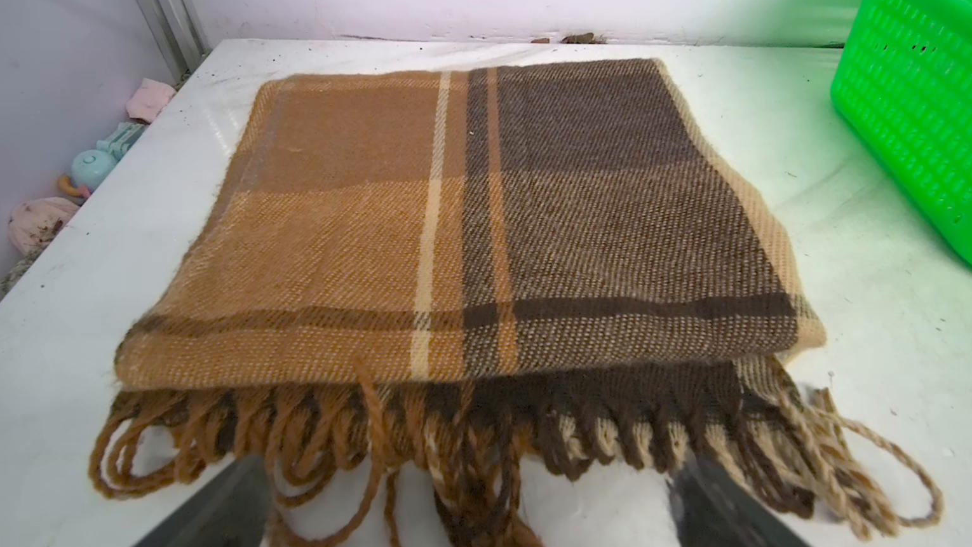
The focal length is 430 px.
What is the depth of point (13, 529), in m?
0.151
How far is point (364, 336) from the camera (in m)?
0.157
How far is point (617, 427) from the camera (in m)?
0.152
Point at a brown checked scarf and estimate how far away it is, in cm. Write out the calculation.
Location: (485, 274)
Edge pixels: (118, 350), (823, 339)
Apparent size = √((823 − 118)² + (350 − 339)²) = 705 px
True size ≈ 26.8 cm
Depth = focal length × true size ÷ apparent size = 430 × 26.8 ÷ 705 = 16.3 cm
